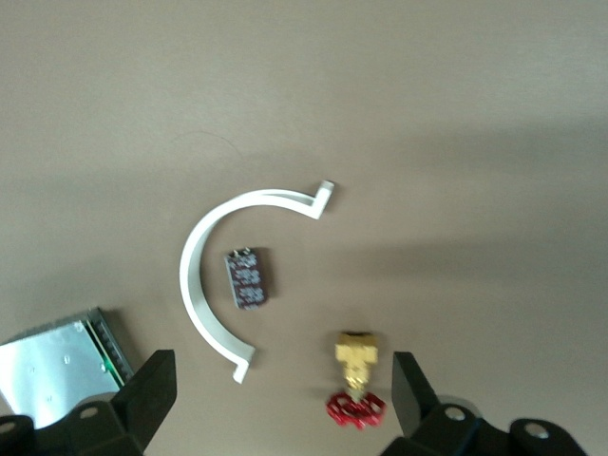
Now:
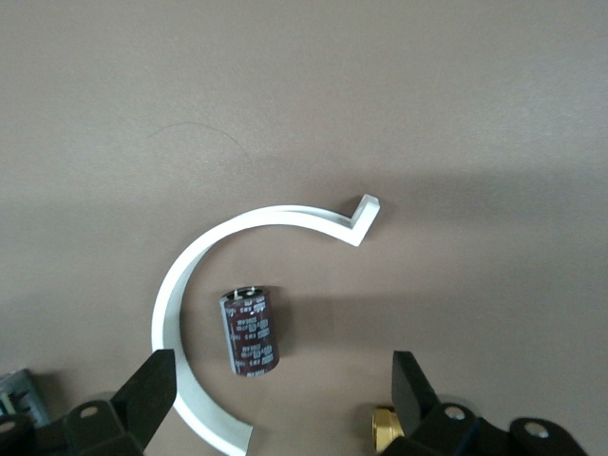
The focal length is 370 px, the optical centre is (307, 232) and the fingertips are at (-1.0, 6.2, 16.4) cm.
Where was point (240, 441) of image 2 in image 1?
[245, 355]
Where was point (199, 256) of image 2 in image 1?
[210, 227]
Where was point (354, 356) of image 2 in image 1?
[324, 296]
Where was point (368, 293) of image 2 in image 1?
[330, 251]
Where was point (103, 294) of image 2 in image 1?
[145, 255]
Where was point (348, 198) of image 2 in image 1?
[314, 182]
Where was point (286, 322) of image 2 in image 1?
[273, 272]
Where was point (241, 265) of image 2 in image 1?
[240, 232]
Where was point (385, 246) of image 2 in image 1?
[341, 217]
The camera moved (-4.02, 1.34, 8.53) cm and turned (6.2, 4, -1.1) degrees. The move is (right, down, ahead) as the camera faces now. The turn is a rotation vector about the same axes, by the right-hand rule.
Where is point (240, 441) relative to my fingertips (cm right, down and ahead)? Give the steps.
In image 1: (245, 355)
Lens distortion: small
Without the rotation = (245, 355) rotated by (-6.2, -4, 1.1) degrees = (212, 402)
Shift in y = 402 − 441 = -39 px
Pixels from centre = 402 − 232 = 170 px
Depth = (focal length × move down − pixels from centre × move ahead) ÷ shift = (370 × 1.34 − 170 × 8.53) ÷ (-39) = (495.8 − 1450.1) ÷ (-39) = -954.3 ÷ (-39) = 24.5 cm
Right of the camera ≈ -4.4 cm
Down from the camera ≈ 14.0 cm
Offset = (right, down, depth) − fingertips = (-4.4, 14.0, 24.5) − (-1.0, 6.2, 16.4) = (-3.4, 7.8, 8.1) cm
Would closing now pinch that exact spot? no
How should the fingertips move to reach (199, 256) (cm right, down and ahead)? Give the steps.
In image 1: (210, 227)
Lens distortion: small
Without the rotation = (210, 227) rotated by (-6.2, -4, 1.1) degrees = (181, 265)
Shift in x = 181 − 199 = -18 px
Pixels from centre = 181 − 307 = -126 px
Depth = (focal length × move right − pixels from centre × move ahead) ÷ shift = (370 × (-4.02) − (-126) × 8.53) ÷ (-18) = (-1487.4 − (-1074.78)) ÷ (-18) = -412.62 ÷ (-18) = 22.9 cm
Right of the camera = (x − centre x) × depth ÷ focal length = (199 − 307) × 22.9 ÷ 370 = -6.7 cm
Down from the camera = (y − centre y) × depth ÷ focal length = (256 − 232) × 22.9 ÷ 370 = 1.5 cm
Offset = (right, down, depth) − fingertips = (-6.7, 1.5, 22.9) − (-1.0, 6.2, 16.4) = (-5.7, -4.7, 6.5) cm
Would closing now pinch that exact spot? no
